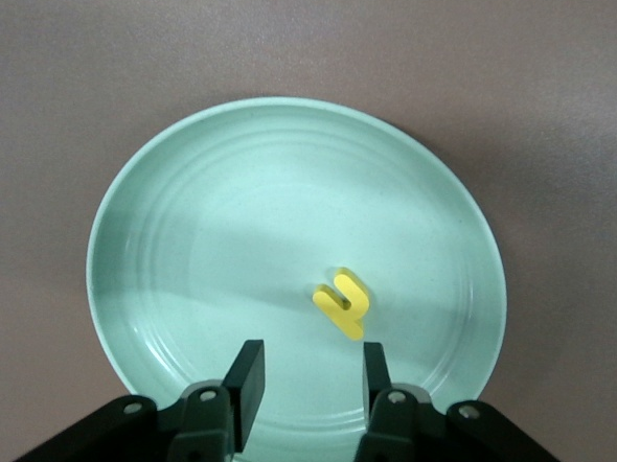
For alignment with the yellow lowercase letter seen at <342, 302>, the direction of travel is right.
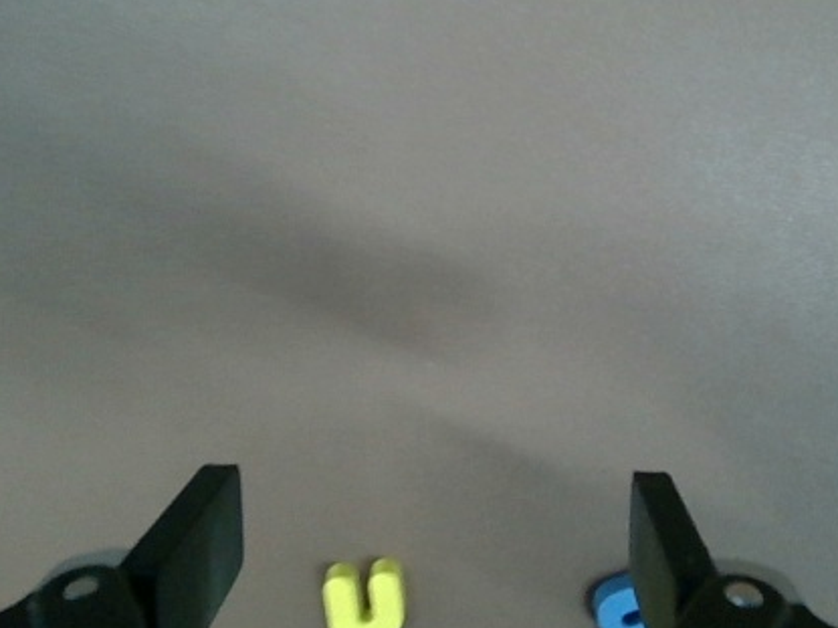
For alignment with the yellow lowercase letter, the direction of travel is left.
